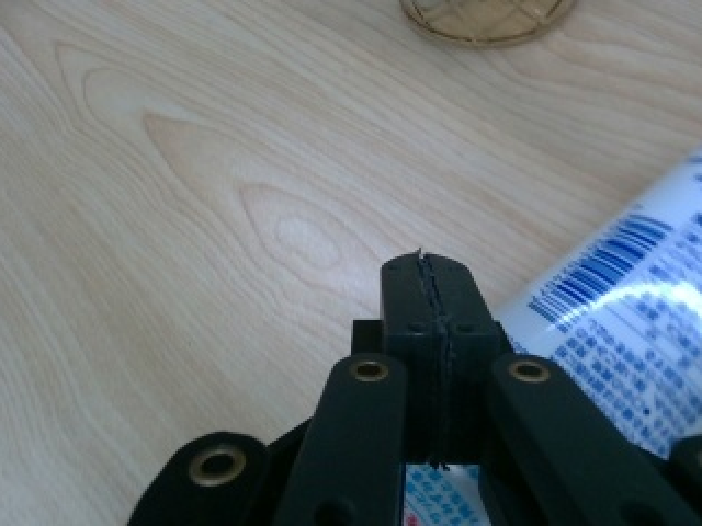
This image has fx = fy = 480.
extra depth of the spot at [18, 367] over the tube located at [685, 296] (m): 0.06
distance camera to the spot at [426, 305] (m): 0.08
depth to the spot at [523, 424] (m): 0.06
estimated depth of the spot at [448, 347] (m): 0.08
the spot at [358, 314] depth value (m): 0.13
